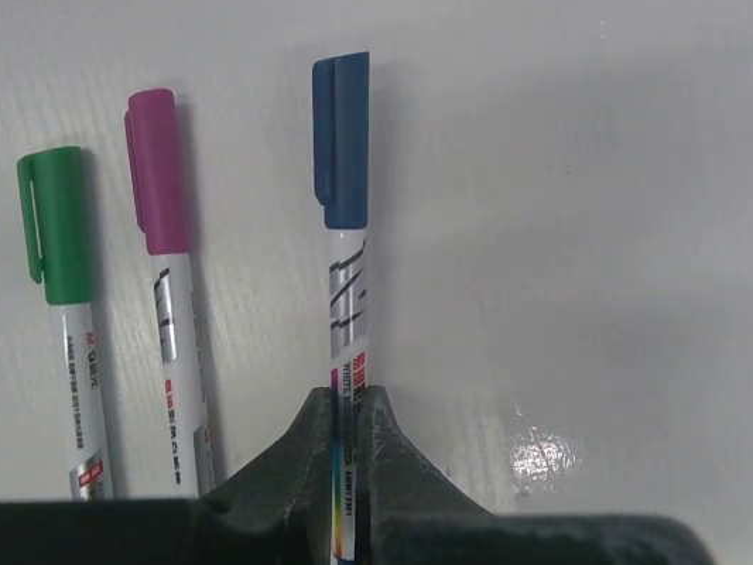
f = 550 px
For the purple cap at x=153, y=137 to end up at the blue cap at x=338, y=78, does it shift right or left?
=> right
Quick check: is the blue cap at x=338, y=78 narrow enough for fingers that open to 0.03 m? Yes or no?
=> yes
